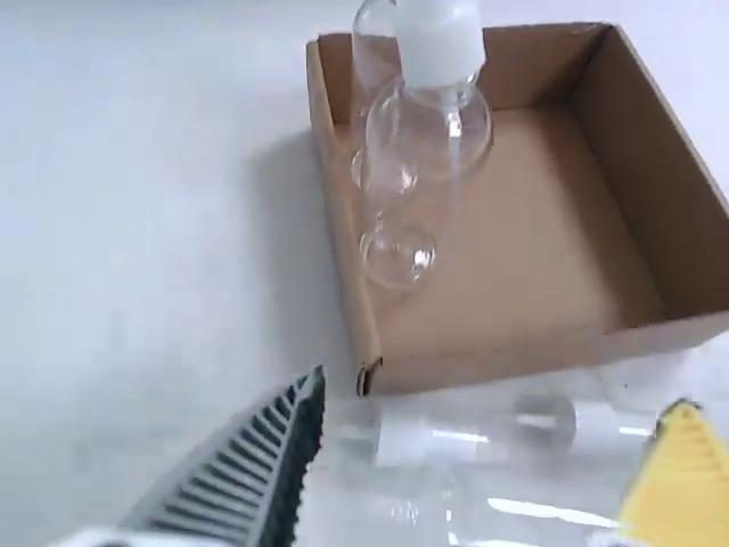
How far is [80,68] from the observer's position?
27.1 centimetres

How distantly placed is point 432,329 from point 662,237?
0.111 metres

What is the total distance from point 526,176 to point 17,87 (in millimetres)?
264

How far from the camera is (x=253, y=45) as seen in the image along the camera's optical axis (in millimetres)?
285

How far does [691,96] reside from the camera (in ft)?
0.942

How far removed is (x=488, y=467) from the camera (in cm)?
19.8

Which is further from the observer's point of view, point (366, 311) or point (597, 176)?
point (597, 176)

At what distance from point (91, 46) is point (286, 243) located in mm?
163

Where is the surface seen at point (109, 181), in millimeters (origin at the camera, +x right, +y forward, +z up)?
(-120, 242, 44)

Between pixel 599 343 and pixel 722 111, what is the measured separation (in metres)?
0.187

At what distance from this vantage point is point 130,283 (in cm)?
22.1

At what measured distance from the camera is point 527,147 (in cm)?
26.4

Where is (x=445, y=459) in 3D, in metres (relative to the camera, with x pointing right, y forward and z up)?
(0.031, 0.198, -0.071)

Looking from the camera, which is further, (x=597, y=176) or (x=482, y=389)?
(x=597, y=176)

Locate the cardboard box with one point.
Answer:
(347,274)

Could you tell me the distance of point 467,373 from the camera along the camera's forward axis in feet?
0.634

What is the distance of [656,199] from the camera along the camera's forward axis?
23.2 cm
